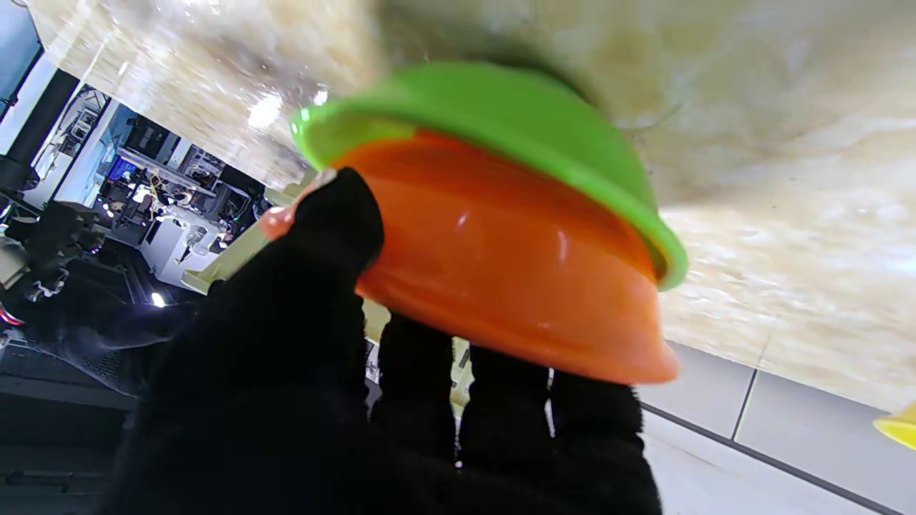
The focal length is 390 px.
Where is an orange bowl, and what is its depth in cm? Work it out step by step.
Position in the image: (513, 265)
Endpoints: (475, 342), (542, 175)
Size in pixels = √((542 - 475)² + (342 - 175)²) = 180 px
True size ≈ 5.1 cm
Depth = focal length × true size / size in pixels = 390 × 5.1 / 180 = 11.0 cm
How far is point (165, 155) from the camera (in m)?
4.195
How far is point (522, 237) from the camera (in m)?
0.106
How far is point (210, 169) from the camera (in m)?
4.390
